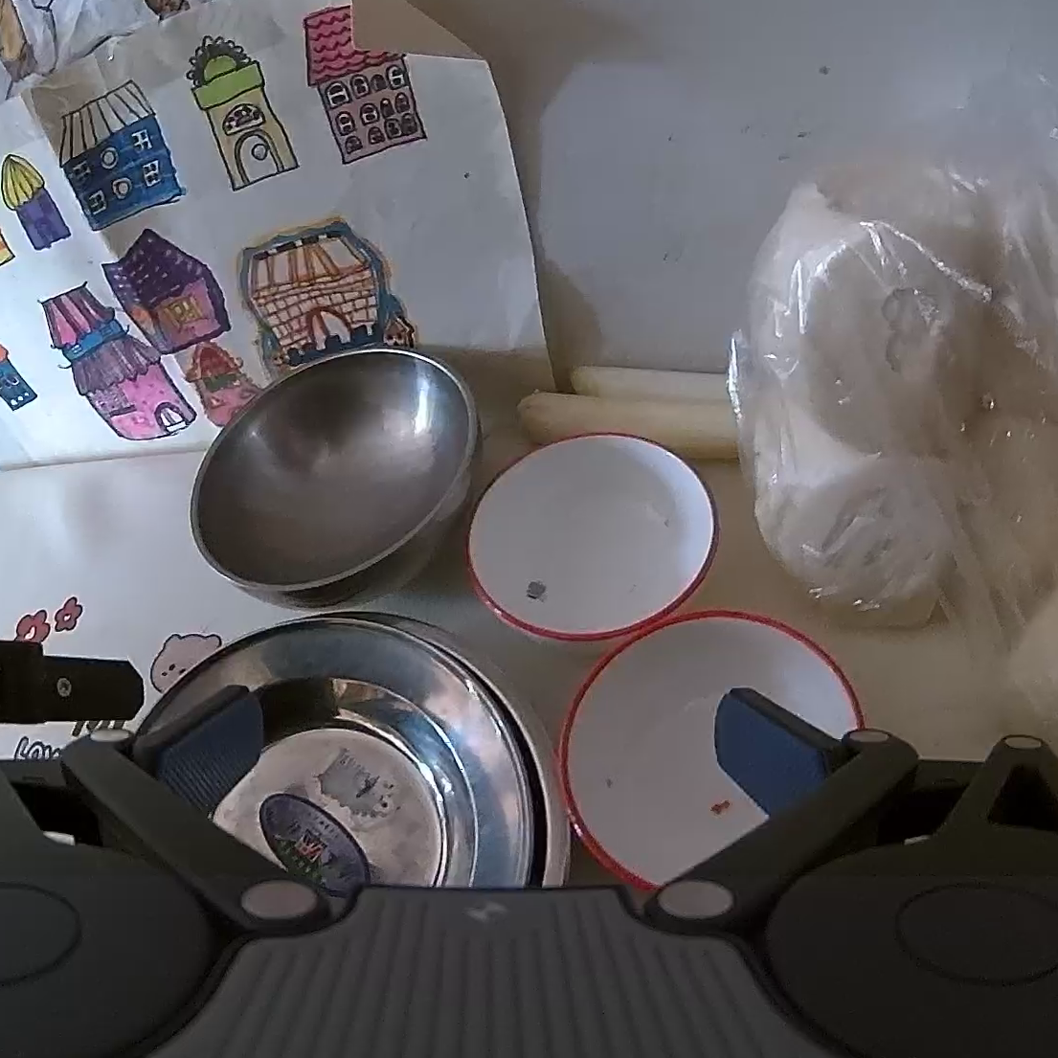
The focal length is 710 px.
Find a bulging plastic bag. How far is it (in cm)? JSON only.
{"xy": [982, 365], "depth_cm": 14.1}
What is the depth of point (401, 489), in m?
0.282
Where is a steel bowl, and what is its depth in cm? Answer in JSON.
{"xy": [333, 485], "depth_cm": 29.9}
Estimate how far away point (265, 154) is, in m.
0.245
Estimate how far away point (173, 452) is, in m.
0.404
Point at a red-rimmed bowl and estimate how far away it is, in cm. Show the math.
Location: (594, 533)
Endpoints: (468, 537), (716, 537)
Size in pixels = 716 - 468 = 248 px
Physical size: about 8.8 cm
Depth = focal length * physical size / size in pixels = 710 * 8.8 / 248 = 25.2 cm
